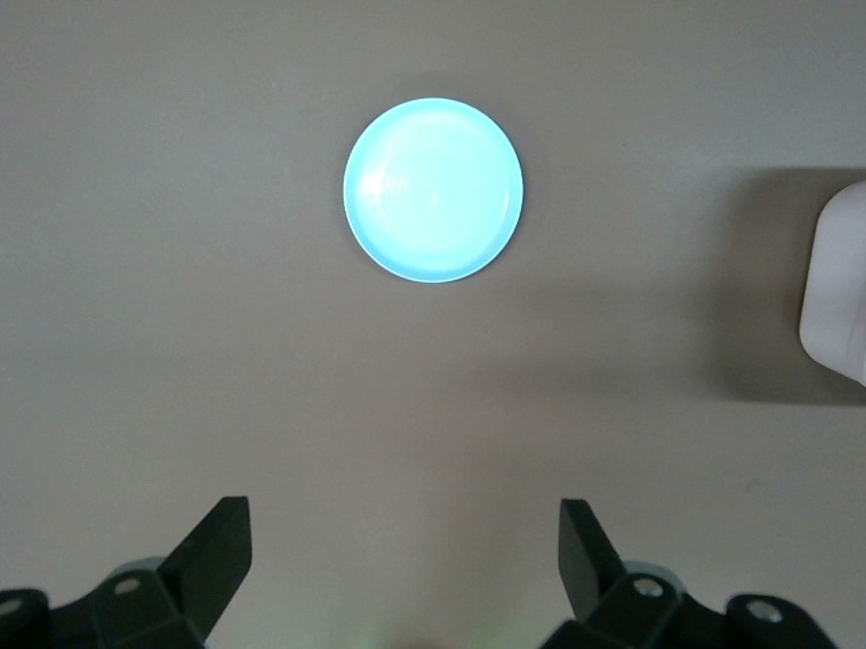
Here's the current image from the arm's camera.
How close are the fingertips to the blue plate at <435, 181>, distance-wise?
444 mm
